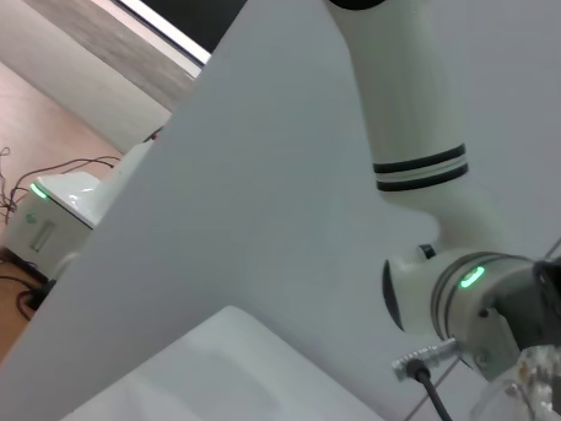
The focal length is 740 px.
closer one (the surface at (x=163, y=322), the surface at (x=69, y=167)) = surface at (x=163, y=322)
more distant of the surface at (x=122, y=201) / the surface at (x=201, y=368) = surface at (x=122, y=201)
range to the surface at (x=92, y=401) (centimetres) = 47.4
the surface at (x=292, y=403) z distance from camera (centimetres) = 66.1
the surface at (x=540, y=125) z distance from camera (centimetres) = 70.2
